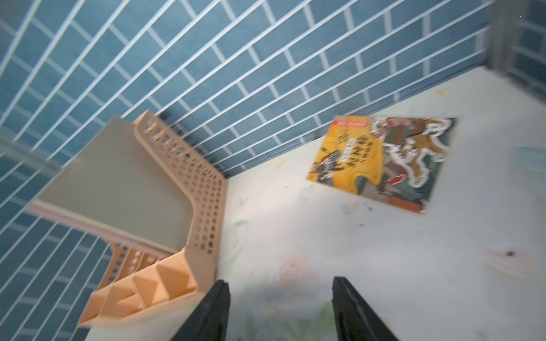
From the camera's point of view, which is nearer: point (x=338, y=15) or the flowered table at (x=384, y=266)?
The flowered table at (x=384, y=266).
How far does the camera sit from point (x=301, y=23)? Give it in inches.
Approximately 14.4in.
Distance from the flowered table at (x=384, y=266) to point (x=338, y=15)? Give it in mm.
Approximately 408mm.
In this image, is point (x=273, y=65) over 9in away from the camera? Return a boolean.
True
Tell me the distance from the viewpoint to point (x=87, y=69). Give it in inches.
Approximately 17.1in.
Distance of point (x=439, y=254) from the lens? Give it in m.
Approximately 0.260m.
